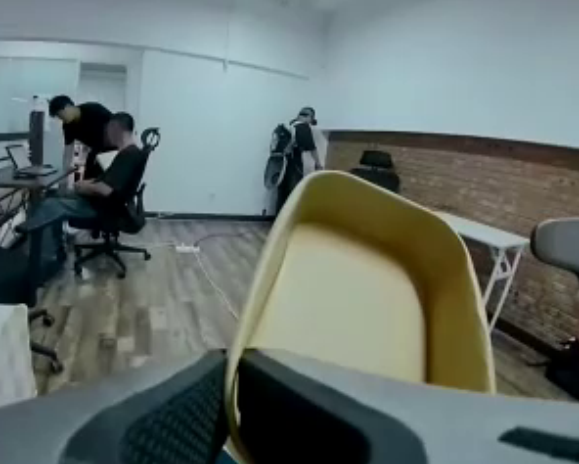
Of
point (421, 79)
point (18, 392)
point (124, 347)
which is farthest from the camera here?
point (421, 79)

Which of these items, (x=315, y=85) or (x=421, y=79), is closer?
(x=421, y=79)

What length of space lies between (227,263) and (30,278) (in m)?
1.85

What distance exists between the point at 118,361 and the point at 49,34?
3.59 m

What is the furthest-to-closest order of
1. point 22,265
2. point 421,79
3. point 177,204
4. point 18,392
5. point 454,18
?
point 177,204 → point 421,79 → point 454,18 → point 22,265 → point 18,392

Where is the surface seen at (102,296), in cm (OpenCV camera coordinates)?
(-122.1, 46.0, 171.0)

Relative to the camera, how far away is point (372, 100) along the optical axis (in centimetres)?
329.1

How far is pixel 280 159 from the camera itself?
12.840 ft

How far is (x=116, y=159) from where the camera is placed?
5.872 ft

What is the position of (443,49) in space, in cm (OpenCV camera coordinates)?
(151.2, -164.8, 243.6)

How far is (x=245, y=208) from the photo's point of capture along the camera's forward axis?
4.19 m

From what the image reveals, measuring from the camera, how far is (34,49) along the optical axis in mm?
3067

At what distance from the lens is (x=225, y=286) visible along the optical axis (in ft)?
7.37

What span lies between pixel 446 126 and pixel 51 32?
4333 mm

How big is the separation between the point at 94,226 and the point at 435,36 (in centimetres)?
345.6

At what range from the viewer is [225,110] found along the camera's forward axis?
3.60 metres

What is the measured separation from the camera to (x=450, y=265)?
16.9 cm

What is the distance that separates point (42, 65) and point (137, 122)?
243.0 centimetres

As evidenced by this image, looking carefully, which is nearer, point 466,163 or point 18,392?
point 18,392

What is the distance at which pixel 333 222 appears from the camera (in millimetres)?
173

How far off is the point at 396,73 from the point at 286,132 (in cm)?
155.4

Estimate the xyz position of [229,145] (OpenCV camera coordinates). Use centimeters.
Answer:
(-77.5, -115.4, 378.7)

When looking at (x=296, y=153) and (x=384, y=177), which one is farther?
(x=296, y=153)
